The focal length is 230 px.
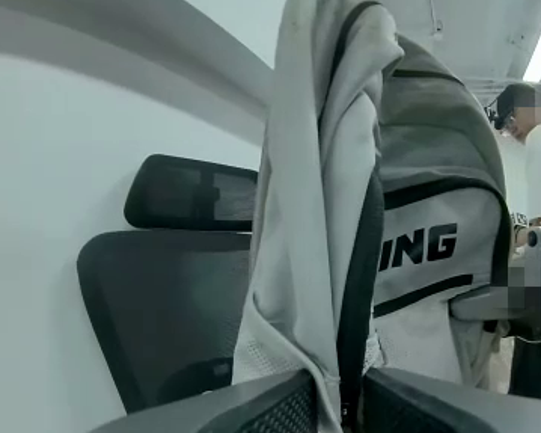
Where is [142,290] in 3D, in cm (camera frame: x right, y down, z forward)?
(-25.9, 13.4, 42.9)

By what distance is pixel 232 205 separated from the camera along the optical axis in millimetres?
582

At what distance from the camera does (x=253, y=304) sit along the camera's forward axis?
10.7 centimetres

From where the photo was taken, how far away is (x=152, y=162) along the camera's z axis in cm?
48.9

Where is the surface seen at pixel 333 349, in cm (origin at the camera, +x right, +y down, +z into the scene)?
(2.5, 5.6, 8.3)

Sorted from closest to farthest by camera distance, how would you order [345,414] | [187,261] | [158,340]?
1. [345,414]
2. [158,340]
3. [187,261]

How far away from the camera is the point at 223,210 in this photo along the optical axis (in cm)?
57.3

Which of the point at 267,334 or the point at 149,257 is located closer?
the point at 267,334

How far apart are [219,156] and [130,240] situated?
0.34 meters

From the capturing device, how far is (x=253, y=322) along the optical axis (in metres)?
0.11

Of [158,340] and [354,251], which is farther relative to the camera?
[158,340]

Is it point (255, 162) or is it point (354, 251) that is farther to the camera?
point (255, 162)

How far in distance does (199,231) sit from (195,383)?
1.092 feet

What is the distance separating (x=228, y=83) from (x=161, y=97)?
22.3cm

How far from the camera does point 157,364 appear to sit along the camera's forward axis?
39.2 cm

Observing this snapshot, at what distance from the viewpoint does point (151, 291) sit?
43.9 centimetres

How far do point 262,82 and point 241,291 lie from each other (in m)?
0.60

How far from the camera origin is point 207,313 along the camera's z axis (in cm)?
49.3

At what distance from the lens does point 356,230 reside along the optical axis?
0.09m

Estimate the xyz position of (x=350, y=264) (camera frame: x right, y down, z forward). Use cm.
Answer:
(3.3, 2.0, 8.9)

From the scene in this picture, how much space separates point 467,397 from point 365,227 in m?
0.08

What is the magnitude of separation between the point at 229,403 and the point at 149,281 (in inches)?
17.49

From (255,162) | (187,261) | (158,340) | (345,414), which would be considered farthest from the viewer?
(255,162)
